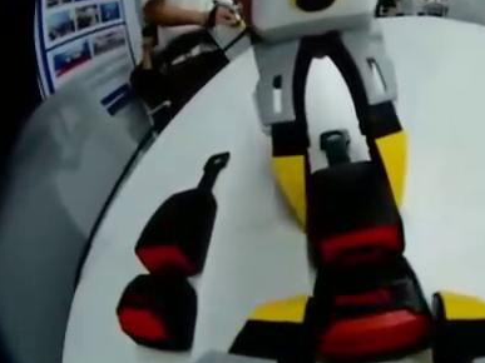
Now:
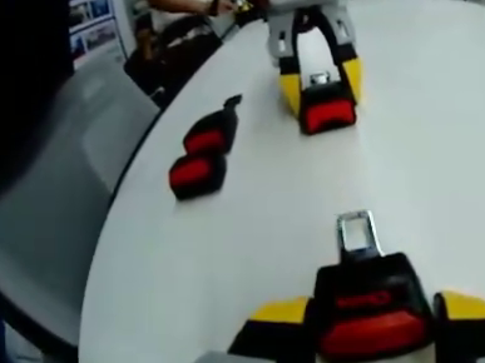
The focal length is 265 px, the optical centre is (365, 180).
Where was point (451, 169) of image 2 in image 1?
out of view
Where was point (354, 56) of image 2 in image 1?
[394, 128]
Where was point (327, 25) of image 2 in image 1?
[351, 66]
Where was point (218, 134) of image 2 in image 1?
[180, 250]
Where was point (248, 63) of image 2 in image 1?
[248, 96]
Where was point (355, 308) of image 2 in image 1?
on the gripper
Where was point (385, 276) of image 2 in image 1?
on the gripper
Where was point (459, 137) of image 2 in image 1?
out of view
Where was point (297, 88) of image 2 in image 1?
[301, 179]
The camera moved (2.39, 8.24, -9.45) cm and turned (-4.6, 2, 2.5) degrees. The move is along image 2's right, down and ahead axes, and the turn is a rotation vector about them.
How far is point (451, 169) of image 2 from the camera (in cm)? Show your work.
Same point in image 1: out of view, so can't triangulate
Depth by eye ≈ 19.1 cm
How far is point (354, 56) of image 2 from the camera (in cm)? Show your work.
Same point in image 1: (394, 128)
Lens distortion: too large to triangulate
Depth by eye ≈ 25.9 cm
